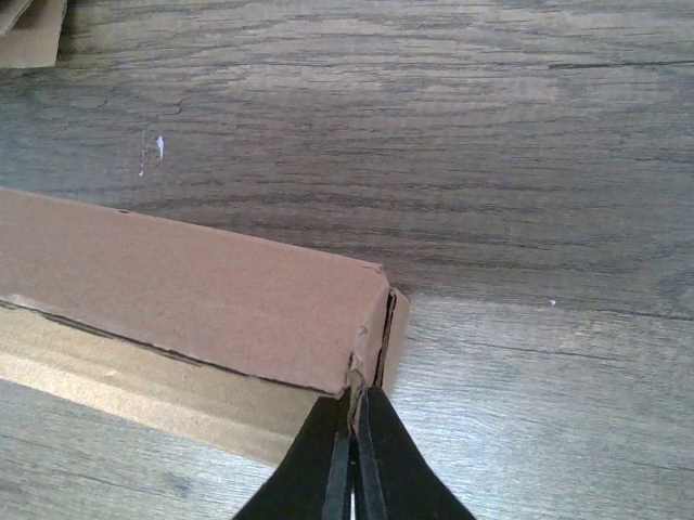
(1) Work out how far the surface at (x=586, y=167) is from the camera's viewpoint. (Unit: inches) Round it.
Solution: ~7 in
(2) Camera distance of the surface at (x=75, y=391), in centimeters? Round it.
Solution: ~11 cm
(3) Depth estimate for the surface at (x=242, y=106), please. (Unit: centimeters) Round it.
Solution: ~21 cm
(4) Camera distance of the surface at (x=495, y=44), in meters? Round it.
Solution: ~0.19 m
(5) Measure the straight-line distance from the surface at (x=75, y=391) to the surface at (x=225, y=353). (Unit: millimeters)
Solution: ~54 mm
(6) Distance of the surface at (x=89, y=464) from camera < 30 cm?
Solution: yep
